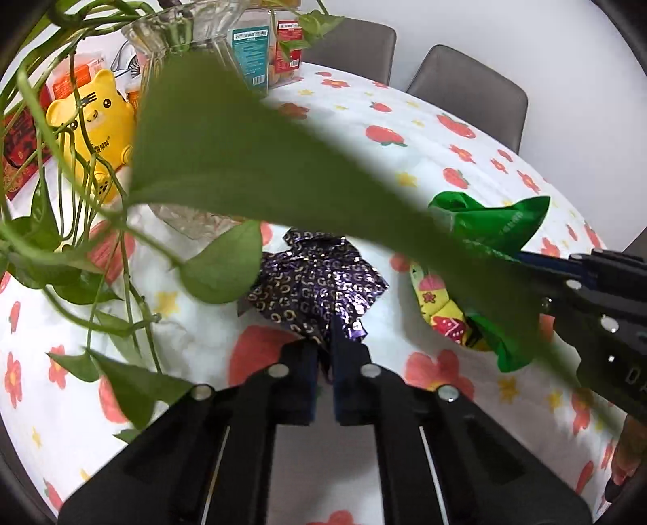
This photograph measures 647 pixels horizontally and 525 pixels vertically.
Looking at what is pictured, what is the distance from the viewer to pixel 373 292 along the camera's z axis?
0.14 metres

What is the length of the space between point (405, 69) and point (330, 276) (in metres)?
0.98

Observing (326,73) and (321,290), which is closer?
(321,290)

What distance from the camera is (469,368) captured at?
13.2 centimetres

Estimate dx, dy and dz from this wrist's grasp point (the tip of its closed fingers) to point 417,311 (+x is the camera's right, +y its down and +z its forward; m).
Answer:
(0.060, -0.003, 0.020)

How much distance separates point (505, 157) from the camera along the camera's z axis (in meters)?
0.32

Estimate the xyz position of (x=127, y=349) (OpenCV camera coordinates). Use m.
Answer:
(-0.120, 0.053, 0.108)

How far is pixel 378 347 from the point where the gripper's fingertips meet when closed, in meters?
0.04

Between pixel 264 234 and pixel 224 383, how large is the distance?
0.10 meters

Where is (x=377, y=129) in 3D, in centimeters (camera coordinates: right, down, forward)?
(6.6, -16.6, 27.4)

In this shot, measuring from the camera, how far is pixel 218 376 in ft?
0.38

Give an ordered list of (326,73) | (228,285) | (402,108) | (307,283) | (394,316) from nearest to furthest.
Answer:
1. (228,285)
2. (307,283)
3. (394,316)
4. (402,108)
5. (326,73)

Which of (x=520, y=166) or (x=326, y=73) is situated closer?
(x=520, y=166)

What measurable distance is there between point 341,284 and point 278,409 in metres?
0.07

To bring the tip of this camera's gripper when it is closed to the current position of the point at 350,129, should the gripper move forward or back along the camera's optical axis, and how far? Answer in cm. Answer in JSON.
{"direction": "forward", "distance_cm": 13.4}

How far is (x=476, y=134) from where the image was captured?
0.34 meters

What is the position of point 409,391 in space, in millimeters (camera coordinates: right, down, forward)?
(25, 39, 64)

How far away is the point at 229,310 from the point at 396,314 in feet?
0.33

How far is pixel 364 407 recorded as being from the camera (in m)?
0.06

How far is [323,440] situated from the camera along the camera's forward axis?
0.10 meters

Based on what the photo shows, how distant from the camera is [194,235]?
147 millimetres

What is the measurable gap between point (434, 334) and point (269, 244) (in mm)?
124

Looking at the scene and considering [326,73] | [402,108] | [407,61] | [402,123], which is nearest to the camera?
[402,123]

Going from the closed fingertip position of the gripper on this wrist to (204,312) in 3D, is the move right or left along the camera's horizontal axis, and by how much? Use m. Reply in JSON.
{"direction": "left", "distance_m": 0.071}

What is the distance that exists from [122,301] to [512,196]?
42.0 cm

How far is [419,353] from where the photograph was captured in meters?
0.14

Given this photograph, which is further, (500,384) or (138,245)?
(138,245)
